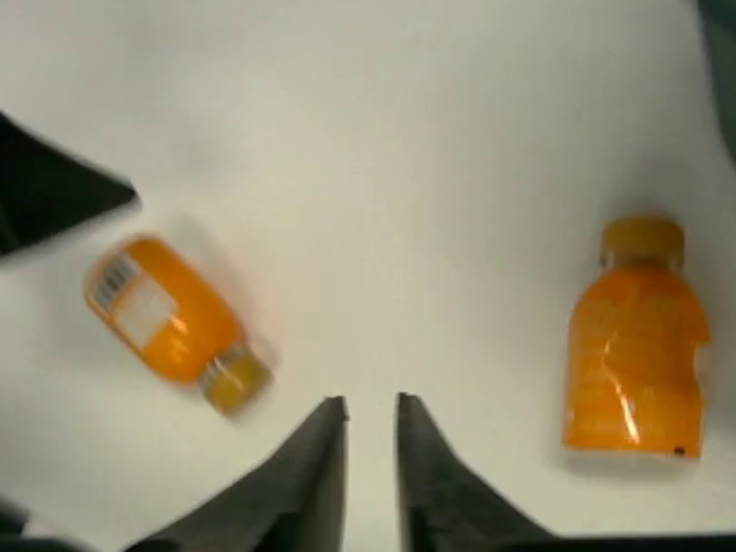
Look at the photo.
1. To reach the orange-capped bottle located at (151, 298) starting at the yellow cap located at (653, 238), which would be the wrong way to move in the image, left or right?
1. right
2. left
1. right
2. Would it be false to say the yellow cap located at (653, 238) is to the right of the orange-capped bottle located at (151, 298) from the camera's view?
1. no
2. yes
1. no
